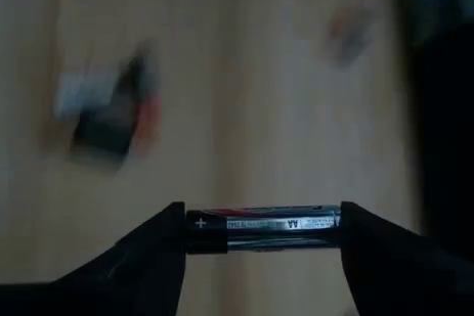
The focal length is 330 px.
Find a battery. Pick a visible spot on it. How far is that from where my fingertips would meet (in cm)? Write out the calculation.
Where the fingertips would meet: at (261, 216), depth ≈ 10.9 cm
Battery: at (260, 229), depth ≈ 10.2 cm
Ahead = object depth - fingertip depth = 10.2 - 10.9 = -0.7 cm
Right of the fingertips ≈ -0.1 cm
Down from the fingertips ≈ 0.3 cm
Straight-line distance = √(ahead² + right² + down²) = √((-0.7)² + (-0.1)² + 0.3²) = 0.8 cm
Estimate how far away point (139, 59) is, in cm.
24.0
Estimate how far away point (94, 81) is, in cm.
22.0
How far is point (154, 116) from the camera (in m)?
0.238
